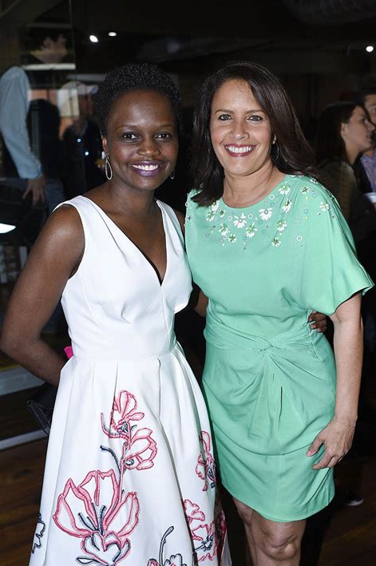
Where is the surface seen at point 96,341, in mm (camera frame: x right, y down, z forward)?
(-231, 148, 1575)

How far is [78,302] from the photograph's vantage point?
1567mm

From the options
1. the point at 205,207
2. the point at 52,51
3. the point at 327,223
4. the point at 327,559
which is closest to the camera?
the point at 327,223

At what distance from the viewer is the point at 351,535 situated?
2457 mm

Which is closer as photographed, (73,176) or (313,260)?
(313,260)

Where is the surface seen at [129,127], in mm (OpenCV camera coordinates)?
(-150, -401, 1597)

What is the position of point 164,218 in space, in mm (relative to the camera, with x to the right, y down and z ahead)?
(-69, -187, 1793)

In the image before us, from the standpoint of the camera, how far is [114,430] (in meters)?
1.55

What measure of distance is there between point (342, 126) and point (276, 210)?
198 cm

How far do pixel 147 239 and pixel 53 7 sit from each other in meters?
2.09

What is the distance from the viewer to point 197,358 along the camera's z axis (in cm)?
319

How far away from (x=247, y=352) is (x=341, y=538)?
1216mm

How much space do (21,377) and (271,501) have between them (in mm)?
2126

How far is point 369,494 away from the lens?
9.00 feet

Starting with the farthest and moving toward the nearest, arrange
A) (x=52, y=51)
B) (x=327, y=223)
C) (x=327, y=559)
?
(x=52, y=51)
(x=327, y=559)
(x=327, y=223)

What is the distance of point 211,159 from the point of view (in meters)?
1.83

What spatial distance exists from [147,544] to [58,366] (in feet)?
1.70

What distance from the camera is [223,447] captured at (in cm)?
181

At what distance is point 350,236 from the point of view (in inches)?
61.9

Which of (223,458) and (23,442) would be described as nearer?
(223,458)

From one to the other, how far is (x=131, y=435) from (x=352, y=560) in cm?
124

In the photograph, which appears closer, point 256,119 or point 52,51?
point 256,119

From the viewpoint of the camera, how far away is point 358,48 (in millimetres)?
3312
